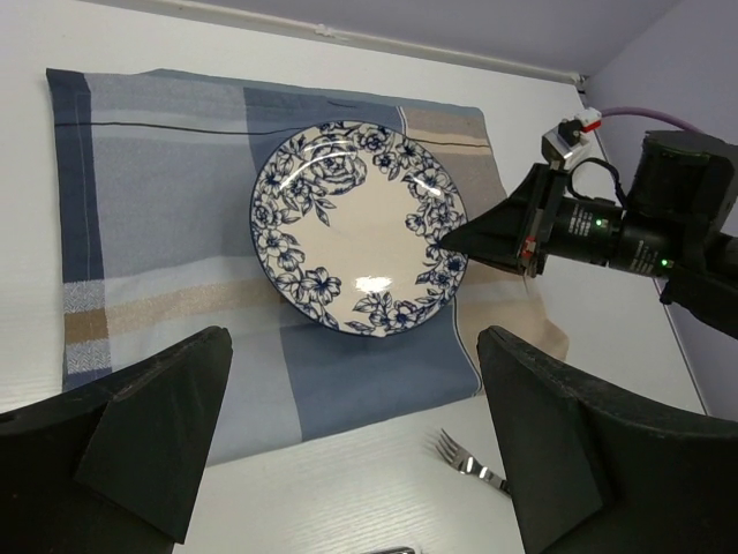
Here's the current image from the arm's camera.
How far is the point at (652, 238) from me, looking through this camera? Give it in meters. roughly 0.375 m
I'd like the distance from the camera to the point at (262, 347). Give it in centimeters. roughly 42.9 cm
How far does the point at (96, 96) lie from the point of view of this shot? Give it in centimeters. roughly 43.3 cm
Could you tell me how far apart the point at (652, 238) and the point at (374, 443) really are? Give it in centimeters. roughly 31.5 cm
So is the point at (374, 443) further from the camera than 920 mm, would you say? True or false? false
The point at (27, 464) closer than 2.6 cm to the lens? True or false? false
